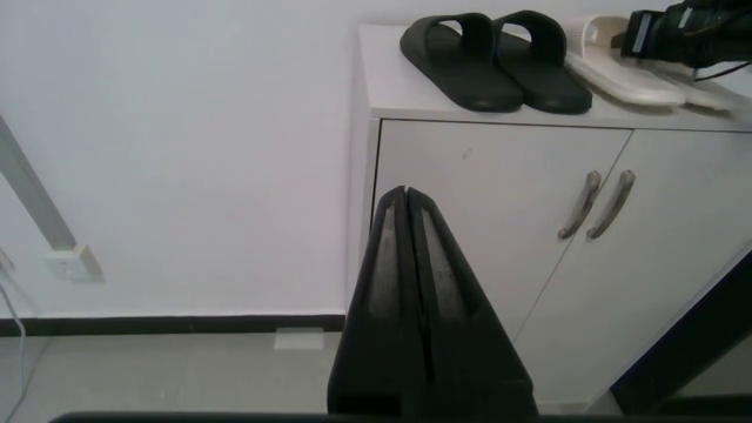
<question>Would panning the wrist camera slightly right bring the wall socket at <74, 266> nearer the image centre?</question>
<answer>No</answer>
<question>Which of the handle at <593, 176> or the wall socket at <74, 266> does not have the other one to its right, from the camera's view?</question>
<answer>The handle</answer>
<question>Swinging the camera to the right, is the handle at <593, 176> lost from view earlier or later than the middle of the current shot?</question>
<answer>Later</answer>
